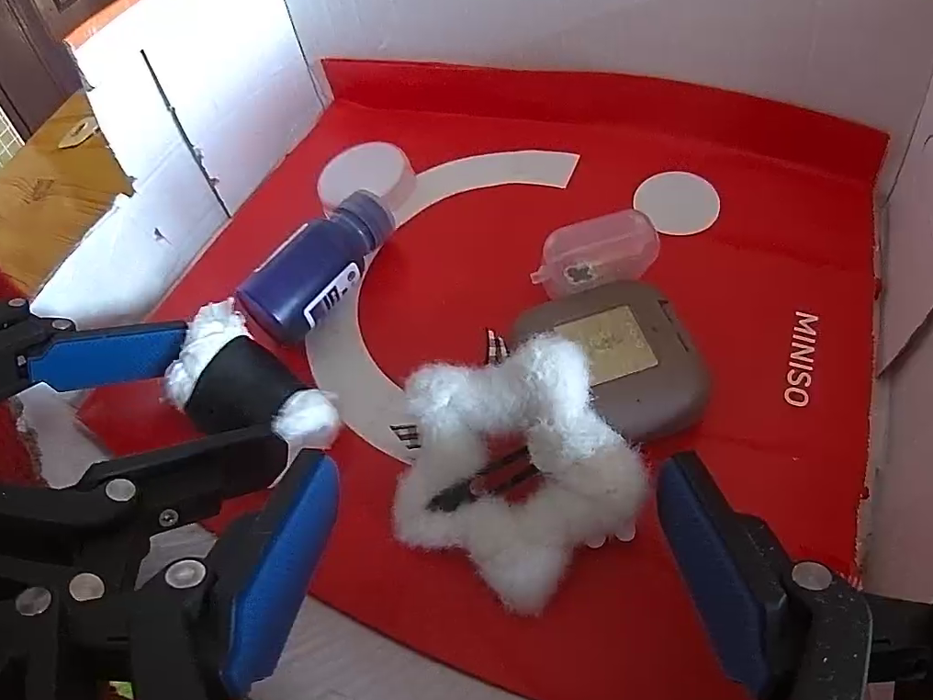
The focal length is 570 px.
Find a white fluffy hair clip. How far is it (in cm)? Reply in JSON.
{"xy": [588, 500], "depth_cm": 11.5}
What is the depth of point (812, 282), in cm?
16.4
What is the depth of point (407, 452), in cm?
15.3
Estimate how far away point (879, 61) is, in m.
0.14
